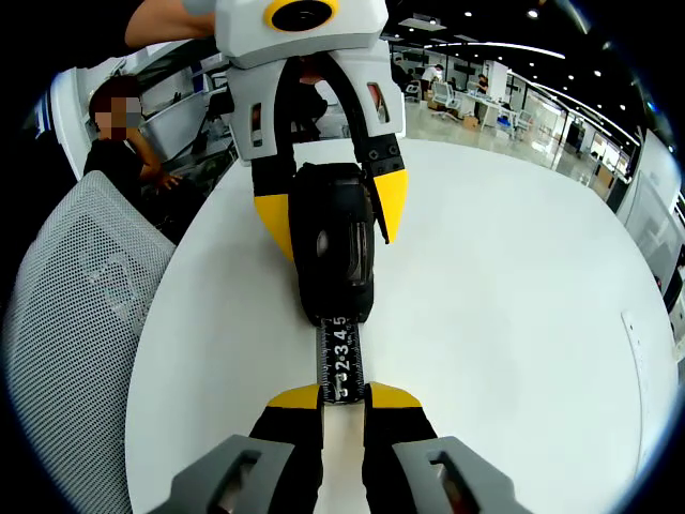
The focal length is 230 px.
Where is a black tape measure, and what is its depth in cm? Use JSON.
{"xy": [340, 372], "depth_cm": 12.0}
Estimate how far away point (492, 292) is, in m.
0.155
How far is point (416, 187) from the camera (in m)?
0.256
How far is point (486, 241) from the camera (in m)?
0.190
